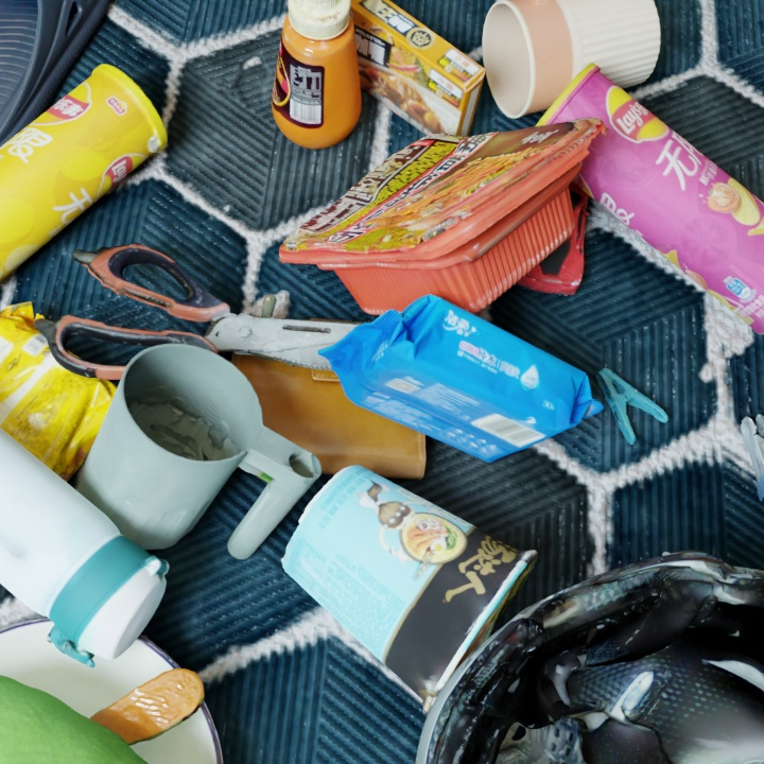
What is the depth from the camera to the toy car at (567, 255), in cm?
69.9
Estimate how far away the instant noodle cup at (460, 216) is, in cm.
62.8
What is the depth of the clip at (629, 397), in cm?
65.9
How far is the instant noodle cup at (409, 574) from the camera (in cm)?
56.8
